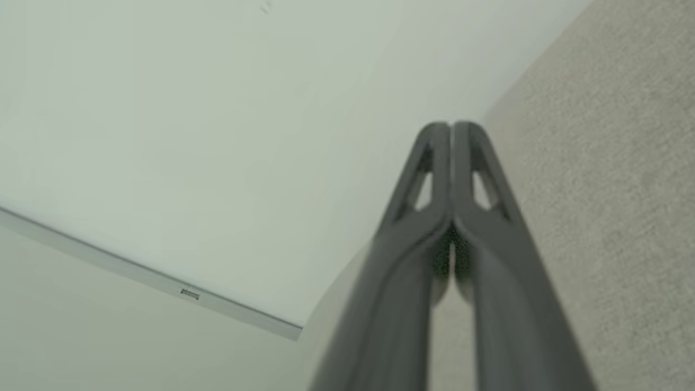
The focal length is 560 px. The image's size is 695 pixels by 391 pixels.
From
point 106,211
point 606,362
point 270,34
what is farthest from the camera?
point 106,211

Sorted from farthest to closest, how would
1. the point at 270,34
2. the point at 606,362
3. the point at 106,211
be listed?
the point at 106,211
the point at 270,34
the point at 606,362

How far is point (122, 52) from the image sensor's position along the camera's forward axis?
2.643ft

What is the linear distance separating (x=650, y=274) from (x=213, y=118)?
72.5cm

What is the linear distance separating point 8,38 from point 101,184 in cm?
29.7

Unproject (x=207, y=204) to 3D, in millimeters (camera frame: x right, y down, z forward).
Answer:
(-235, 11, 1016)

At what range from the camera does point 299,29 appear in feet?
2.321

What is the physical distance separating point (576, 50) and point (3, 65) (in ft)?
2.643

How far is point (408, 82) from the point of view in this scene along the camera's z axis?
2.375 feet

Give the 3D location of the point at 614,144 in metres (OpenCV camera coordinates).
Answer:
(0.152, -0.027, 0.295)

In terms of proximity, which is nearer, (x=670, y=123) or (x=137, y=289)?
(x=670, y=123)

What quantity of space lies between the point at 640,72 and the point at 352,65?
47.2cm

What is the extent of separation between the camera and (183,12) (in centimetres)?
73.3

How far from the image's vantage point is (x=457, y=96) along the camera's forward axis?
28.30 inches

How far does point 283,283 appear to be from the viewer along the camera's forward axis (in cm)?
115.0

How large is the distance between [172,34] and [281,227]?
1.282ft

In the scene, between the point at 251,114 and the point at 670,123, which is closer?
the point at 670,123

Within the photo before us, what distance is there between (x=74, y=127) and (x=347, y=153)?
436 millimetres

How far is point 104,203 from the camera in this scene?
1077 mm

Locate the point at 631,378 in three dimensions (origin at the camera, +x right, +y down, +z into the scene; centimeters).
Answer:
(11.8, 7.7, 22.6)

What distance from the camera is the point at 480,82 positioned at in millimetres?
693

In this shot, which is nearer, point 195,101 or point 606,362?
point 606,362

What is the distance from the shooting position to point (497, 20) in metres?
0.623
